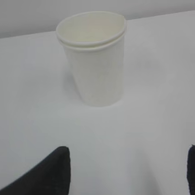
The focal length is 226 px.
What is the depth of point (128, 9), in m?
0.452
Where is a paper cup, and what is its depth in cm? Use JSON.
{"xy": [93, 57], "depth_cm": 21.1}
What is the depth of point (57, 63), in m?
0.333
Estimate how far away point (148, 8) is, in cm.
45.9
